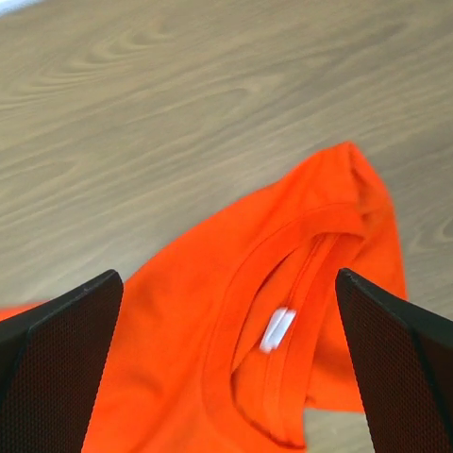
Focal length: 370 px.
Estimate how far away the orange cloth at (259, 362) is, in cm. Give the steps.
True size ≈ 17.5 cm
Edges: (183, 236), (303, 435)
Size in pixels = √((303 - 183)² + (435 - 236)²) = 232 px
Depth = focal length × true size / size in pixels = 370 × 17.5 / 232 = 27.9 cm
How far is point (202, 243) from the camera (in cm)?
28.4
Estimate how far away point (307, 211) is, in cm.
26.8
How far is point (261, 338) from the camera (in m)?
0.27
